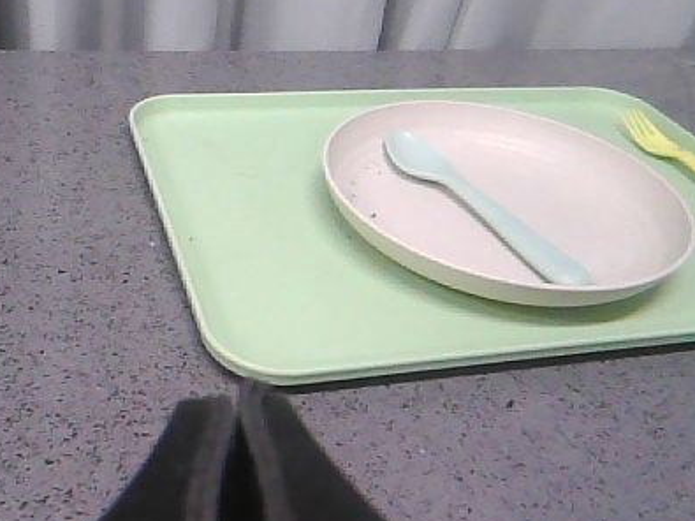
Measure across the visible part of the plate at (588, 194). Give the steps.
Actual size ~ 19.2 cm
Edge pixels: (325, 159), (690, 251)
Apparent size = sqrt((690 - 325)**2 + (251 - 159)**2) = 376 px
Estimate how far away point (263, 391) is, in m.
0.12
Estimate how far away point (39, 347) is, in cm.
37.3
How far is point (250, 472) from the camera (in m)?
0.10
